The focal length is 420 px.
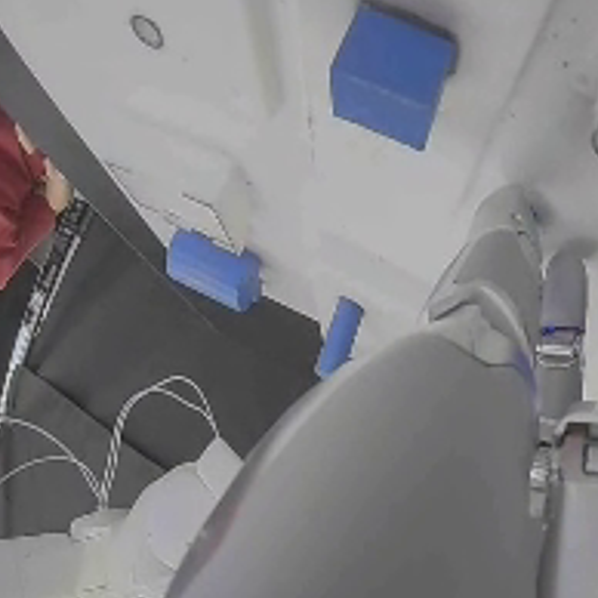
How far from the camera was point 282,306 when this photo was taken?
39.6cm

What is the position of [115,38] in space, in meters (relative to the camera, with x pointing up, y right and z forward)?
(0.074, -0.067, 0.135)

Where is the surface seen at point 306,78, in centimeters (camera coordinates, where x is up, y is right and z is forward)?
(4.8, 0.1, 10.8)

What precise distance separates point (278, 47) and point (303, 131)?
31 mm

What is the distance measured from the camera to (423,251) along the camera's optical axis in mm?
161

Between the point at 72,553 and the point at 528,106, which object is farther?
the point at 72,553

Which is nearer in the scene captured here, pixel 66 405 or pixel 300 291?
pixel 300 291

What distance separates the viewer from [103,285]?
58.20 inches

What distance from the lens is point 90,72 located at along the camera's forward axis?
168 millimetres

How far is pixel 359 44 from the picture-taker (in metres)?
0.078

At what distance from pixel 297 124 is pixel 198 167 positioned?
63 millimetres

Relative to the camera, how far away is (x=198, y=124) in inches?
6.73

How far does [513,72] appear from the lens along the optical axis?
73 millimetres

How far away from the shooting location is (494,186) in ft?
0.372

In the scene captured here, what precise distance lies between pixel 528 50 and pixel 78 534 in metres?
0.687

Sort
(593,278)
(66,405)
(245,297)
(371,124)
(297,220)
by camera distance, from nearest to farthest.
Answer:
(371,124) < (593,278) < (297,220) < (245,297) < (66,405)

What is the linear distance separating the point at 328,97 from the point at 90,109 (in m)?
0.156

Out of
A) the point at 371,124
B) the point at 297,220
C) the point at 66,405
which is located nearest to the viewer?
the point at 371,124

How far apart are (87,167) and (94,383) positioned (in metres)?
1.225

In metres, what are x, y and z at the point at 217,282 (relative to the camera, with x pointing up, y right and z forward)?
(0.009, -0.054, 0.275)

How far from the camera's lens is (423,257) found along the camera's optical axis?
0.545ft

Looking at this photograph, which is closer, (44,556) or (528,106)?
(528,106)

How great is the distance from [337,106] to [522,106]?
0.149 ft
